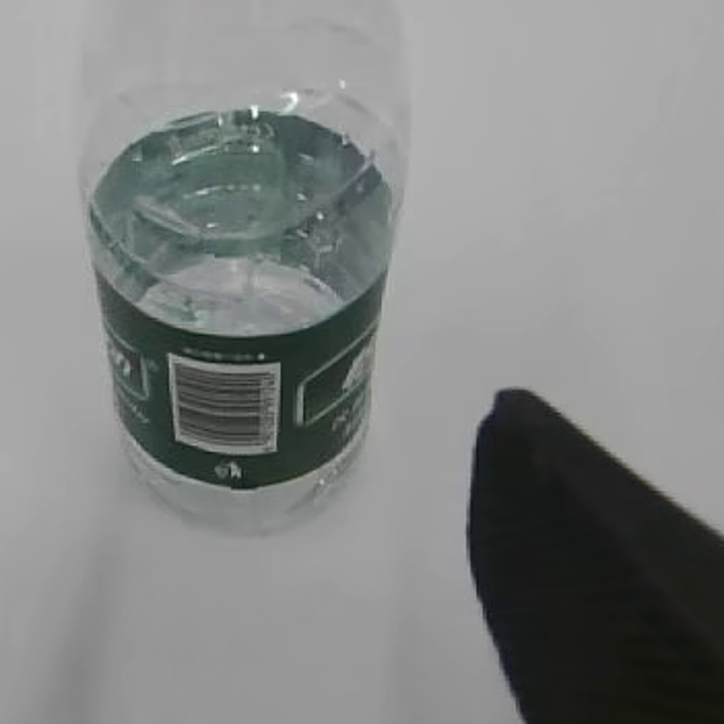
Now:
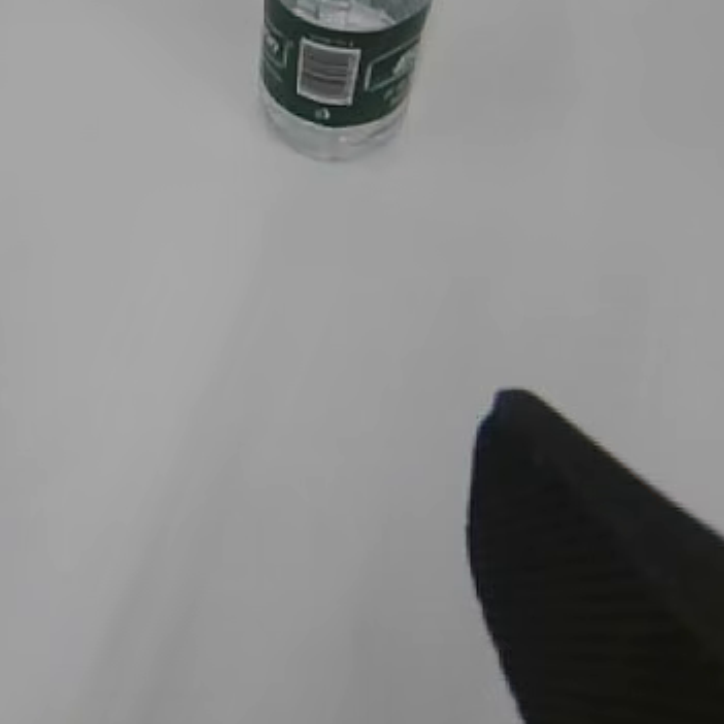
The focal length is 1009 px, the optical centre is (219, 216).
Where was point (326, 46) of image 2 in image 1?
[217, 365]
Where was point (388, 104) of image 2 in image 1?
[340, 435]
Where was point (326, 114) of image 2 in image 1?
[236, 471]
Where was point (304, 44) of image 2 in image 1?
[174, 364]
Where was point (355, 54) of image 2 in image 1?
[272, 372]
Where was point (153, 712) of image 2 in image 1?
out of view
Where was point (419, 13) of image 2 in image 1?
[374, 286]
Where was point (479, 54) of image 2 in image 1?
[456, 313]
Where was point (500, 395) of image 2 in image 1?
on the gripper
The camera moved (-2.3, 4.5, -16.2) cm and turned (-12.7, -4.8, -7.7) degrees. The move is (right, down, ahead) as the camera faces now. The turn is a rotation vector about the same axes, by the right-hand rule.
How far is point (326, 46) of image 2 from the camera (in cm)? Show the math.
Match in image 1: (217, 365)
Lens distortion: small
Without the rotation = (217, 365) rotated by (12.7, 4.8, 7.7) degrees = (297, 145)
Disparity in y = 145 - 46 = 99 px
Pixels from centre = 145 - 216 = -71 px
Depth = (focal length × move down - pixels from centre × move ahead) / disparity = (1009 × 4.5 - (-71) × (-16.2)) / 99 = (4540.5 - 1150.2) / 99 = 3390.3 / 99 = 34.2 cm
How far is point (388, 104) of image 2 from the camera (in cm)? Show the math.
Match in image 1: (340, 435)
Lens distortion: small
Without the rotation = (340, 435) rotated by (12.7, 4.8, 7.7) degrees = (407, 229)
Disparity in y = 229 - 104 = 125 px
Pixels from centre = 229 - 216 = 13 px
Depth = (focal length × move down - pixels from centre × move ahead) / disparity = (1009 × 4.5 - 13 × (-16.2)) / 125 = (4540.5 - (-210.6)) / 125 = 4751.1 / 125 = 38.0 cm
